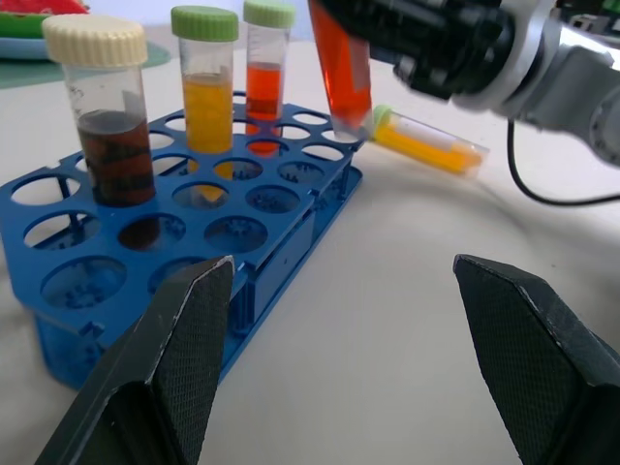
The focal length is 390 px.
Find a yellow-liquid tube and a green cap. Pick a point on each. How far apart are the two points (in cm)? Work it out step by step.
Yellow-liquid tube: at (432, 143), depth ~ 36.0 cm
Green cap: at (204, 24), depth ~ 18.8 cm
Difference across the image ~ 16.8 cm
Depth difference = 36.0 - 18.8 = 17.2 cm
Straight-line distance = sqrt(difference across the image**2 + depth difference**2) = sqrt(16.8**2 + 17.2**2) = 24.0 cm
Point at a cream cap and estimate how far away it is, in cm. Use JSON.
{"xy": [96, 42], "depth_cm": 13.3}
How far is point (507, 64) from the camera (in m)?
0.211
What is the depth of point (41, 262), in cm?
14.3
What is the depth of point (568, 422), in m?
0.061
